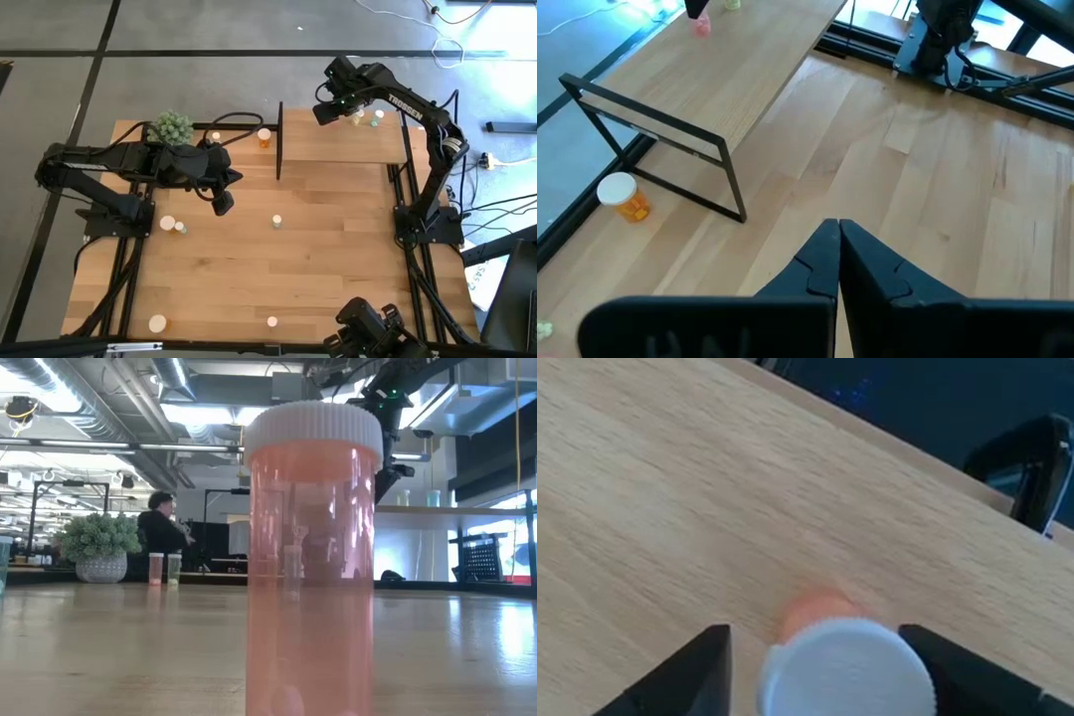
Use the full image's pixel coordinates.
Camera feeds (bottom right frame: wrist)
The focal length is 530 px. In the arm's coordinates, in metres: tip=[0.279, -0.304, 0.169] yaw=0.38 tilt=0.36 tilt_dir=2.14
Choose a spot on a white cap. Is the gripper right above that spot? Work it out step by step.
White cap: at (848, 706)
Where the gripper would land: (819, 651)
Gap right in the image: about 0.003 m
Gap up in the image: about -0.003 m
Image right, in the arm's axes = (cos(yaw), sin(yaw)) = (cos(0.38), sin(0.38)) = (0.929, 0.371)
Image up, in the arm's axes = (-sin(yaw), cos(yaw)) = (-0.371, 0.929)
Move = gap right * image right + gap up * image up = 0.003 * (0.929, 0.371) + (-0.003) * (-0.371, 0.929) = (0.004, -0.002) m
Goal = tip + move = (0.279, -0.304) + (0.004, -0.002) = (0.283, -0.306) m
Length of the move = sqrt(0.004^2 + (-0.002)^2) = 0.004 m
Lined up (within 0.02 m)? 0.004 < 0.02, so yes
